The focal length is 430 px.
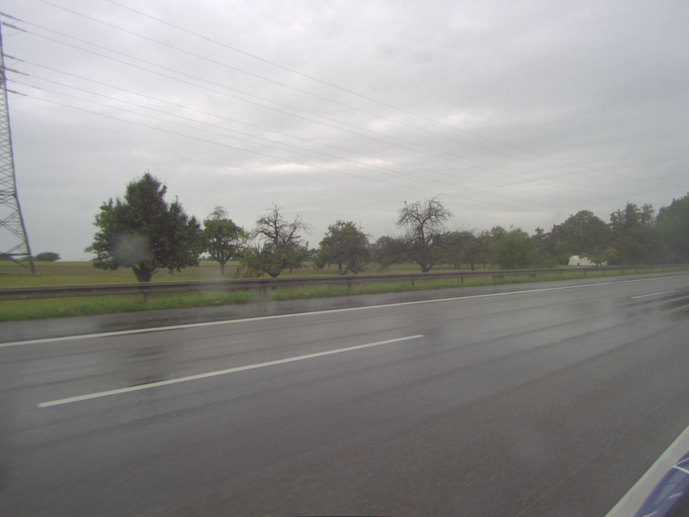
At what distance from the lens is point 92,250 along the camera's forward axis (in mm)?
29702

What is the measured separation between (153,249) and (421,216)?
29.3 meters

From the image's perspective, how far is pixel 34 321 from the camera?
9.83 metres

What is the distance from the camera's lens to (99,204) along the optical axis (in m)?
26.9

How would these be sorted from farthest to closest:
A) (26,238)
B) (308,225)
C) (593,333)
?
(26,238) > (308,225) > (593,333)

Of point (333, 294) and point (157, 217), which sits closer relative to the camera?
point (333, 294)

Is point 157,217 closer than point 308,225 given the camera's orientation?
Yes

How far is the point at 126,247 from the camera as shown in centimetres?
2673

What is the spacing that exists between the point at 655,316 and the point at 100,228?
103 ft

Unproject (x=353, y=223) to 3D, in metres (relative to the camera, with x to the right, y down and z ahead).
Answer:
(1.44, -5.43, 68.86)

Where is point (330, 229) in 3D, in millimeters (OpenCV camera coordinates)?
(-2278, -4405, 68222)

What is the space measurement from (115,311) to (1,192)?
60.8 m

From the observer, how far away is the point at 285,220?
35087mm

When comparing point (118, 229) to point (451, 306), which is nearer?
point (451, 306)

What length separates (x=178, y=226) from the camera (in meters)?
29.2

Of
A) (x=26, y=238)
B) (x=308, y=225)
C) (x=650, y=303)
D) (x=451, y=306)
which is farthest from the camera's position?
(x=26, y=238)

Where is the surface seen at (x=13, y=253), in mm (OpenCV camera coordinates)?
(-44508, -628, 57319)

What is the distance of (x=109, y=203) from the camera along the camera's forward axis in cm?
2760

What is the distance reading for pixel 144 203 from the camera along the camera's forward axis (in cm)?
2851

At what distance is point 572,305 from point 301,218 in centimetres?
2590

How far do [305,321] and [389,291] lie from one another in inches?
355

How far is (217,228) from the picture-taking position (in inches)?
2226

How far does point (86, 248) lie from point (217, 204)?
25.8 meters
